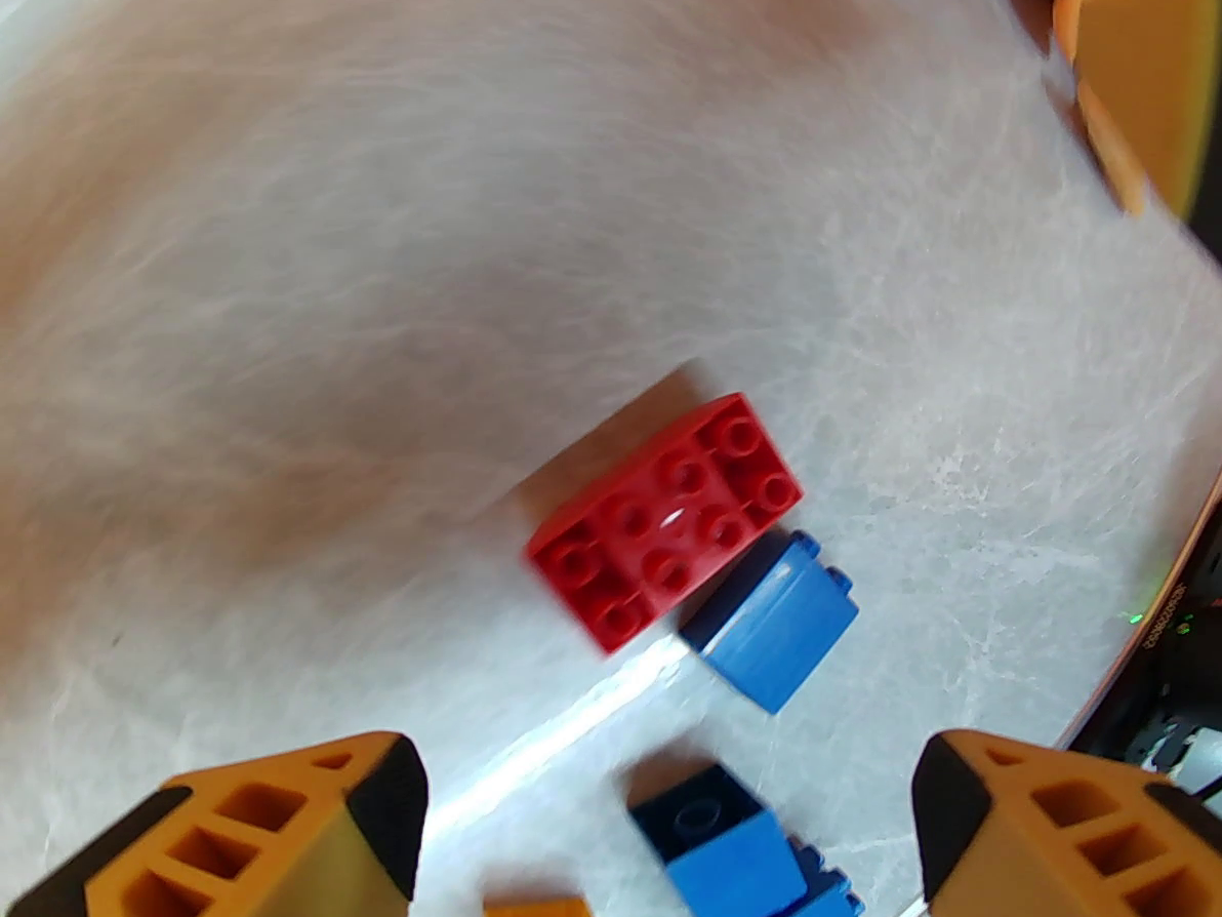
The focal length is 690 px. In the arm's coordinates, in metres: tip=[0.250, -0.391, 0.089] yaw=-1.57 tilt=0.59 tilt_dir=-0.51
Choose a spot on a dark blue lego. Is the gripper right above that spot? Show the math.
Dark blue lego: at (781, 610)
Where the gripper would land: (521, 618)
Gap right in the picture ≈ 0.064 m
Gap up in the picture ≈ 0.000 m
Picture right, in the arm's axes = (cos(yaw), sin(yaw)) = (cos(-1.57), sin(-1.57)) = (0.001, -1.000)
Picture up, in the arm's axes = (-sin(yaw), cos(yaw)) = (1.000, 0.001)
Move = gap right · picture right + gap up · picture up = 0.064 · (0.001, -1.000) + 0.000 · (1.000, 0.001) = (0.000, -0.064) m
New position = tip + move = (0.250, -0.391) + (0.000, -0.064) = (0.250, -0.455) m
Distance to move = √(0.000² + (-0.064)²) = 0.064 m
Lined up (within 0.02 m)? 0.064 ≥ 0.02, so no
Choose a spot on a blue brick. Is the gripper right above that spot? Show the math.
Blue brick: at (731, 862)
Where the gripper would land: (521, 618)
Gap right in the picture ≈ 0.044 m
Gap up in the picture ≈ -0.064 m
Picture right, in the arm's axes = (cos(yaw), sin(yaw)) = (cos(-1.57), sin(-1.57)) = (0.001, -1.000)
Picture up, in the arm's axes = (-sin(yaw), cos(yaw)) = (1.000, 0.001)
Move = gap right · picture right + gap up · picture up = 0.044 · (0.001, -1.000) + (-0.064) · (1.000, 0.001) = (-0.064, -0.044) m
New position = tip + move = (0.250, -0.391) + (-0.064, -0.044) = (0.186, -0.435) m
Distance to move = √((-0.064)² + (-0.044)²) = 0.078 m
Lined up (within 0.02 m)? 0.078 ≥ 0.02, so no
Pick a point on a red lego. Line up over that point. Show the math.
Red lego: at (699, 493)
Where the gripper would land: (521, 618)
Gap right in the picture ≈ 0.038 m
Gap up in the picture ≈ 0.032 m
Picture right, in the arm's axes = (cos(yaw), sin(yaw)) = (cos(-1.57), sin(-1.57)) = (0.001, -1.000)
Picture up, in the arm's axes = (-sin(yaw), cos(yaw)) = (1.000, 0.001)
Move = gap right · picture right + gap up · picture up = 0.038 · (0.001, -1.000) + 0.032 · (1.000, 0.001) = (0.032, -0.038) m
New position = tip + move = (0.250, -0.391) + (0.032, -0.038) = (0.282, -0.429) m
Distance to move = √(0.032² + (-0.038)²) = 0.050 m
Lined up already (within 0.02 m)? 0.050 ≥ 0.02, so no
